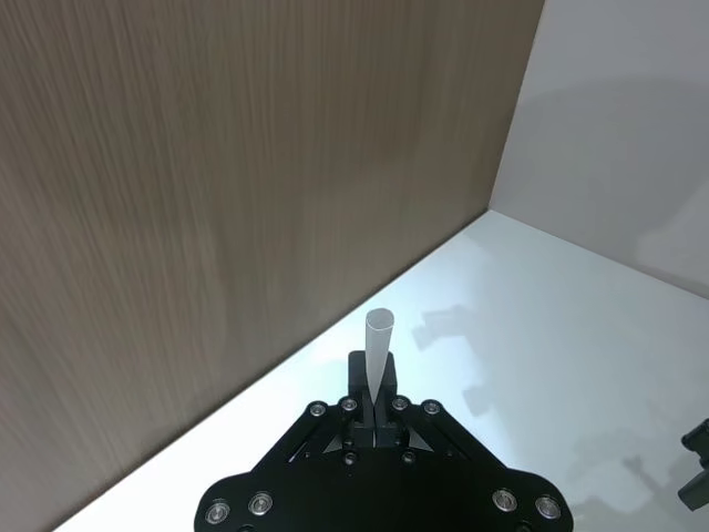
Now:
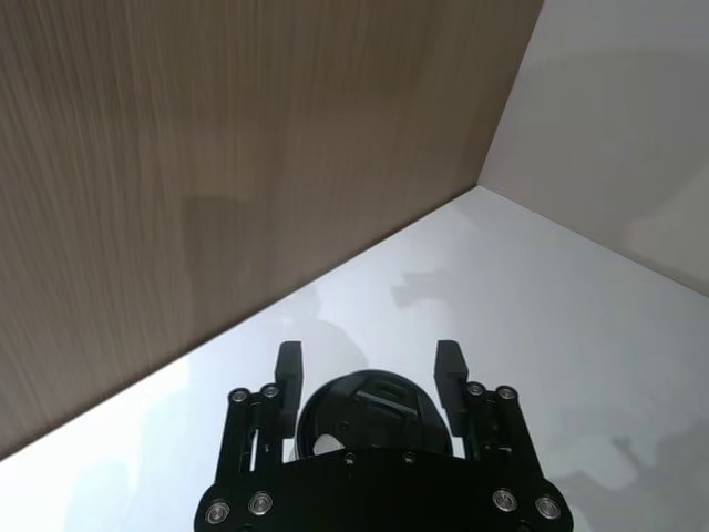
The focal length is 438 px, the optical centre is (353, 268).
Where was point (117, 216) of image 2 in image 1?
[169, 302]
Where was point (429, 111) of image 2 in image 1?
[433, 160]
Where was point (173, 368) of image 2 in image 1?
[220, 415]
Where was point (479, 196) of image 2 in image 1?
[490, 221]
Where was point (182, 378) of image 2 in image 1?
[228, 423]
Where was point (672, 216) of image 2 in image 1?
[682, 232]
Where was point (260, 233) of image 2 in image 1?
[287, 292]
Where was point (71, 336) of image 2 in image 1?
[138, 399]
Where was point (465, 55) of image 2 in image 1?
[463, 106]
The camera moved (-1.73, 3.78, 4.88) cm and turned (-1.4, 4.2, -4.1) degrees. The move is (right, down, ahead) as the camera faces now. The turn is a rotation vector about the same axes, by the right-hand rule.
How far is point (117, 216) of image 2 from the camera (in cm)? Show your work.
Match in image 1: (169, 302)
Lens distortion: small
Corrected for the turn = (169, 302) rotated by (1.4, -4.2, 4.1) degrees = (129, 277)
Shift in y = 277 - 216 = 61 px
Pixels from centre = 277 - 268 = 9 px
Depth = (focal length · move down - pixels from centre · move ahead) / shift = (438 · 3.78 - 9 · 4.88) / 61 = (1655.64 - 43.92) / 61 = 1611.72 / 61 = 26.4 cm
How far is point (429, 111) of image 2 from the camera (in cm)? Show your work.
Match in image 1: (433, 160)
Lens distortion: small
Corrected for the turn = (433, 160) rotated by (1.4, -4.2, 4.1) degrees = (408, 155)
Shift in y = 155 - 111 = 44 px
Pixels from centre = 155 - 268 = -113 px
Depth = (focal length · move down - pixels from centre · move ahead) / shift = (438 · 3.78 - (-113) · 4.88) / 44 = (1655.64 - (-551.44)) / 44 = 2207.08 / 44 = 50.2 cm
